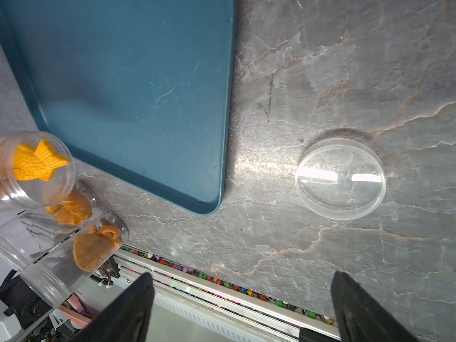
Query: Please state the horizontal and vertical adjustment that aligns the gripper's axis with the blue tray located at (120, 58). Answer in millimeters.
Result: Move the gripper 121 mm left and 87 mm up.
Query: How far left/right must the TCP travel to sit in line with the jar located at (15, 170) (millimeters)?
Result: Just about 203 mm left.
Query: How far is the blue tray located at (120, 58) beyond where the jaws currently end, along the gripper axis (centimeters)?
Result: About 16.2 cm.
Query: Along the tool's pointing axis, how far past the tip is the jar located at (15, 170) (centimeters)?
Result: Approx. 9.9 cm.
